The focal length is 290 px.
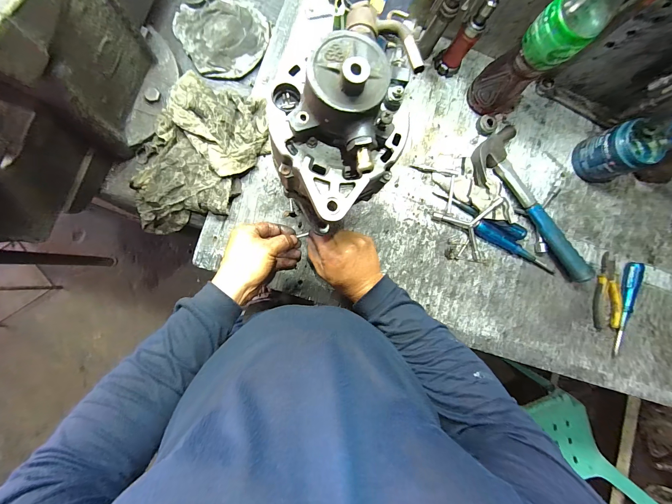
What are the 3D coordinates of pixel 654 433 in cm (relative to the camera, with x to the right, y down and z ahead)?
(116.8, 66.6, 104.7)

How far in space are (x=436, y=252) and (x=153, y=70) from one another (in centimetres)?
59.4

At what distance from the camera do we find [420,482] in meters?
0.187

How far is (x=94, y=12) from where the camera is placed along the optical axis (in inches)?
14.11

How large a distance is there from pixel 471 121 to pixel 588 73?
24.5cm

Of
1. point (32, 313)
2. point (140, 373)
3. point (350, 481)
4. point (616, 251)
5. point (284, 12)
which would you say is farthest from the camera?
point (32, 313)

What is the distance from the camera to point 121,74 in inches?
17.02

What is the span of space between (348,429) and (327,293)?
0.306 meters

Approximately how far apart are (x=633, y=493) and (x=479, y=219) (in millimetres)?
1248

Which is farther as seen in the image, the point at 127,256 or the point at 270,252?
the point at 127,256

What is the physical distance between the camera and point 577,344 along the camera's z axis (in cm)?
58.0

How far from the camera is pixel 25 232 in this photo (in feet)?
1.267

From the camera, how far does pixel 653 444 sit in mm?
1053

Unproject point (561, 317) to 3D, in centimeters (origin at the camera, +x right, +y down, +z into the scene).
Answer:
(45.5, 13.1, 57.6)

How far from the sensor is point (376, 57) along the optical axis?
0.722 feet

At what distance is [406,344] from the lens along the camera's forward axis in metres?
0.384

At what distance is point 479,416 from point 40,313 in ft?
5.221

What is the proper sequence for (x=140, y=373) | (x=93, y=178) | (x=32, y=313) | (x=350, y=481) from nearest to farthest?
(x=350, y=481) → (x=140, y=373) → (x=93, y=178) → (x=32, y=313)

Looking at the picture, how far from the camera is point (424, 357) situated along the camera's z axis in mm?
376

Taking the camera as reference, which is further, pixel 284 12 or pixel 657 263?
pixel 657 263

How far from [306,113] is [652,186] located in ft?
2.695

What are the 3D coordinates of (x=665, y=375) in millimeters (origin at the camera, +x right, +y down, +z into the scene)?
(696, 262, 605)

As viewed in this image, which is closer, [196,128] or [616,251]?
[196,128]
